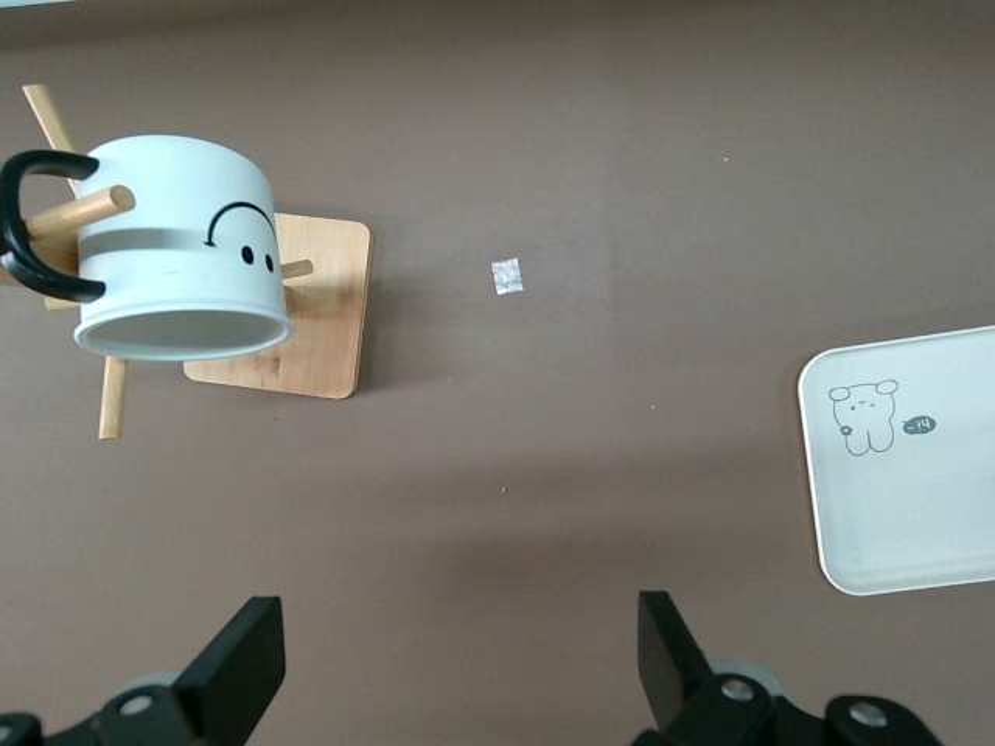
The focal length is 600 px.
Q1. how far is the cup at [179, 249] off the gripper line vertically in the hand cam
Measure in m. Answer in a sentence.
A1. In the gripper's frame, the cup at [179, 249] sits relative to its pointing line, up or down, at 0.110 metres up.

Q2. How far laterally do the gripper fingers have to travel to be aligned with the cup at [179, 249]? Measure in m. Answer in a sentence.
A2. The left/right gap between the gripper fingers and the cup at [179, 249] measures 0.131 metres left.

Q3. How far must I push the gripper forward so the fingertips line up with the cup at [179, 249]? Measure in m. Answer in a sentence.
A3. In the pointing direction, the distance still to close between the jaws and the cup at [179, 249] is 0.107 metres.

